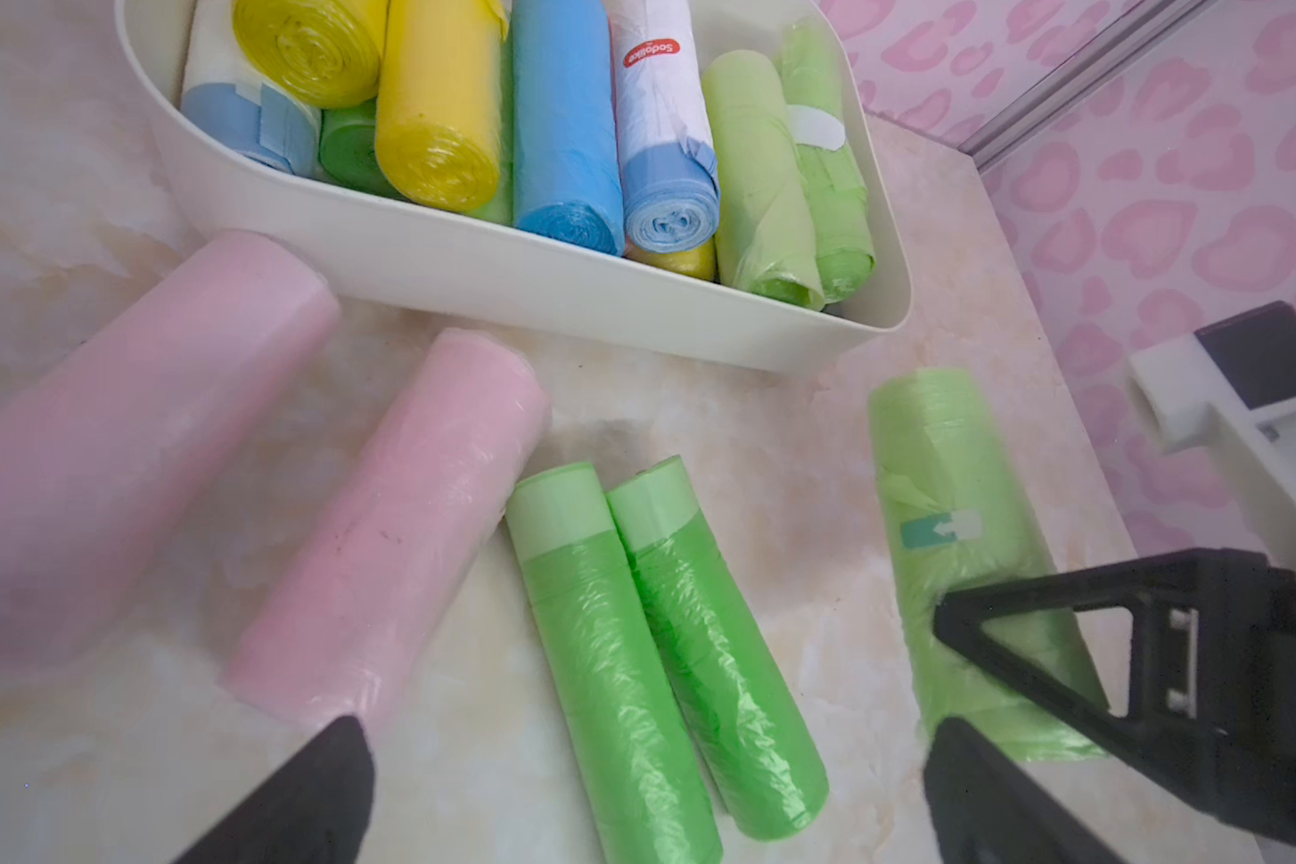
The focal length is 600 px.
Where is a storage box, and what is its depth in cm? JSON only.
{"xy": [396, 252], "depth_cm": 21.4}
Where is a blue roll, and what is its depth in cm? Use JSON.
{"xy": [569, 204], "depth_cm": 22.7}
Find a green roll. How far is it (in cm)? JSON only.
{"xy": [729, 684], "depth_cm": 24.0}
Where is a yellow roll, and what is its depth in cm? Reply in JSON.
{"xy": [438, 108], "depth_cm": 20.7}
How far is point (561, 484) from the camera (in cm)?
23.0
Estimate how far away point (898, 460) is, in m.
0.234
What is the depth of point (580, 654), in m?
0.218
